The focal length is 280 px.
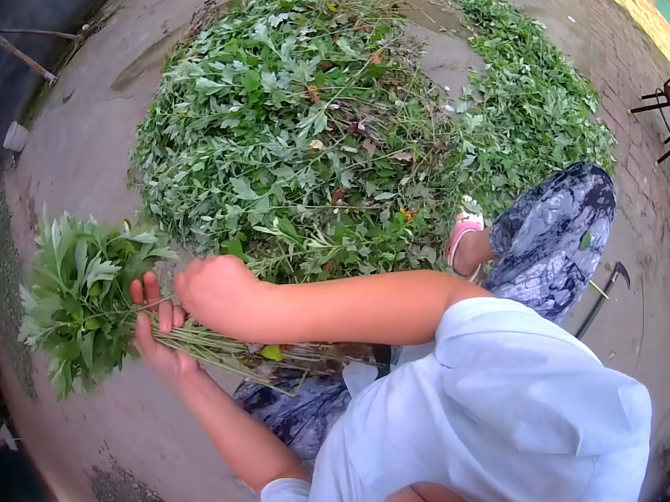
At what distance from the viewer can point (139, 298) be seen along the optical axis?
0.814 ft

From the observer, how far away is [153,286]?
259 millimetres

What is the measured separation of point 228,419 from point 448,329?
28.7cm

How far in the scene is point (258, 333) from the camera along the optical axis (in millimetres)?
238

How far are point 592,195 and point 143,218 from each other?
1.203 metres

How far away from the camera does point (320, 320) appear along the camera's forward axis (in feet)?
0.782

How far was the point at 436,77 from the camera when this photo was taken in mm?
751

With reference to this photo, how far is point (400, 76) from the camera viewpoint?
58.7 centimetres

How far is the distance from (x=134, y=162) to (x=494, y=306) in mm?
1170

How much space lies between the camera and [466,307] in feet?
0.771

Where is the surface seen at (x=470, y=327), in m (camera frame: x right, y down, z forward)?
(0.120, 0.069, 0.220)

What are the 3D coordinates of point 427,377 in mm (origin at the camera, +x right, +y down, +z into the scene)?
(78, 109, 211)

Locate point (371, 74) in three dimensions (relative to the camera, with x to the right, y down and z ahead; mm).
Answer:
(69, -352, 468)

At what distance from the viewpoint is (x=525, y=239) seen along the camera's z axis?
0.370 m

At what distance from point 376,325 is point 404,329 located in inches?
1.13

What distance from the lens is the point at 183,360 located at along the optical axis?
27.8 centimetres

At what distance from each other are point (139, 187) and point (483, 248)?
1.161 meters
